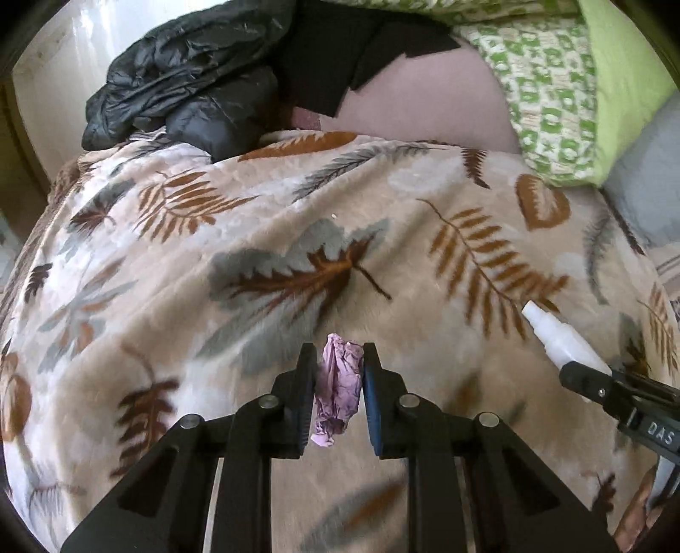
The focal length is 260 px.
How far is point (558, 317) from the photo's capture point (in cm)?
17.1

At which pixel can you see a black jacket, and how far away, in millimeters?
[182,85], 222 millimeters

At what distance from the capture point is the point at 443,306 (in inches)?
7.11

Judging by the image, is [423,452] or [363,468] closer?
[423,452]

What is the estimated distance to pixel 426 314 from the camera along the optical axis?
176 millimetres

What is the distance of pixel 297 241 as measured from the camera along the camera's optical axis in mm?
214

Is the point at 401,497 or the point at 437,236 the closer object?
the point at 401,497

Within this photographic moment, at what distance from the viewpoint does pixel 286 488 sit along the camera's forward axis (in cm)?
11.1

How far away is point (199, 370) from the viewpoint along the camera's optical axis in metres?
0.14

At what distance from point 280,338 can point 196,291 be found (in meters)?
0.07

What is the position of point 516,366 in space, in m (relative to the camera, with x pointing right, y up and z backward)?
(0.130, -0.061, -0.152)

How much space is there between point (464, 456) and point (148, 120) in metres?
0.48

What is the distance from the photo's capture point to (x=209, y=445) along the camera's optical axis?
0.205 ft

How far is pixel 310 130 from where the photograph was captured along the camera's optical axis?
13.63 inches

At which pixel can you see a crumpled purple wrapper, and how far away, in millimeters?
[338, 391], 104 millimeters

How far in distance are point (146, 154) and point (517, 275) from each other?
515 millimetres

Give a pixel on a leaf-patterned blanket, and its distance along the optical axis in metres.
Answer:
(298, 238), 0.215 metres

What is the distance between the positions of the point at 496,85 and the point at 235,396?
51.8cm

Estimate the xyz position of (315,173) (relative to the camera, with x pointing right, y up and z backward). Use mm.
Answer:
(-26, 124, -276)
